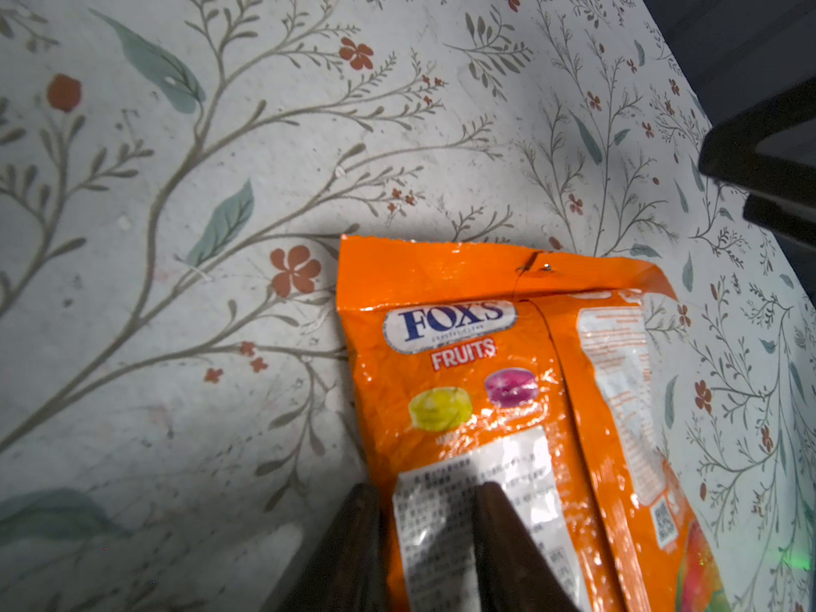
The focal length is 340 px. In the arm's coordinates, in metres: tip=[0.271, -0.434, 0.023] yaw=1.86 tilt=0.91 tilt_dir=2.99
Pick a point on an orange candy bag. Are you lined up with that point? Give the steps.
Orange candy bag: pixel (497, 336)
Where the gripper would land, going straight down: (420, 498)
Offset right in the image: about 0.016 m
Offset up in the image: about 0.041 m
Image right, in the arm's axes = (cos(yaw), sin(yaw)) = (cos(1.86), sin(1.86)) = (-0.285, 0.958)
Image up, in the arm's axes = (-sin(yaw), cos(yaw)) = (-0.958, -0.285)
Move = offset right * image right + offset up * image up = 0.016 * (-0.285, 0.958) + 0.041 * (-0.958, -0.285) = (-0.044, 0.004) m
Target = tip + move = (0.271, -0.434) + (-0.044, 0.004) = (0.227, -0.430) m
Length of the move = sqrt((-0.044)^2 + 0.004^2) = 0.044 m
Lined up (within 0.02 m)? 0.044 >= 0.02, so no
